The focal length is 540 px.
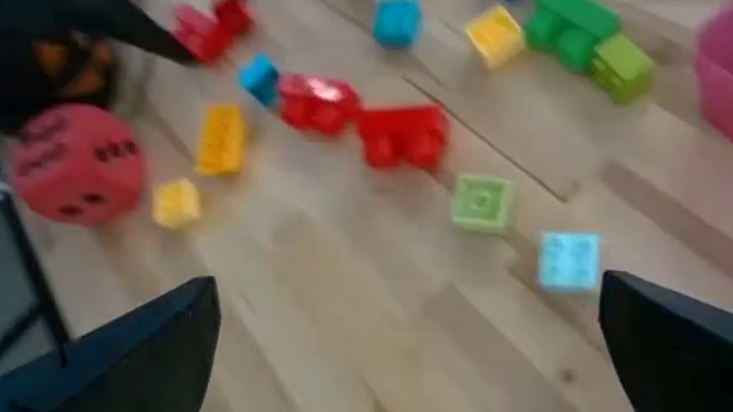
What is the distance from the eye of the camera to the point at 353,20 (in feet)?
1.58

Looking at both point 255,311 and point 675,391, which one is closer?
point 675,391

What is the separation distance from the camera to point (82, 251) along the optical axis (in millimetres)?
515

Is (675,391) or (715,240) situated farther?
(715,240)

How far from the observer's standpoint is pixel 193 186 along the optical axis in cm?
47.1

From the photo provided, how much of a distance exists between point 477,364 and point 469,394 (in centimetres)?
1.9

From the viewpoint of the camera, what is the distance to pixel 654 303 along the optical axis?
89 mm

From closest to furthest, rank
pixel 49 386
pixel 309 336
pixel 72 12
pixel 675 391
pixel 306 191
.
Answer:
1. pixel 49 386
2. pixel 675 391
3. pixel 72 12
4. pixel 309 336
5. pixel 306 191

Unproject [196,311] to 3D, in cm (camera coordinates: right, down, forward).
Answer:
(-2.9, 1.8, 9.3)

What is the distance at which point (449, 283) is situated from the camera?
362 millimetres

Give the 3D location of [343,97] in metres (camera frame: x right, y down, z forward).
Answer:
(-0.018, -0.084, 0.420)

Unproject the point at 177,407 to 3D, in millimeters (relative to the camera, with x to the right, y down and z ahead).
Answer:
(-30, 32, 86)

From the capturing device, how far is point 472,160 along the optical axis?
387mm

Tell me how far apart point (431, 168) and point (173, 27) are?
35.5 centimetres

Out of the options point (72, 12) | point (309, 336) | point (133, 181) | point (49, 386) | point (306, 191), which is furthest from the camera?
point (133, 181)

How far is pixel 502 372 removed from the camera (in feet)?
1.08

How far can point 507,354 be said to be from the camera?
33.1cm

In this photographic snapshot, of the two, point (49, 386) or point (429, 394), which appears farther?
point (429, 394)

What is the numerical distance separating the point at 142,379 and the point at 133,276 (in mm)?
439

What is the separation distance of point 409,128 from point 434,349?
0.495ft

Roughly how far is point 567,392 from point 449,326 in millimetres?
80

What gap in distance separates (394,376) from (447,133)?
0.17 m

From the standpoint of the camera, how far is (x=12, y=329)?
1783mm
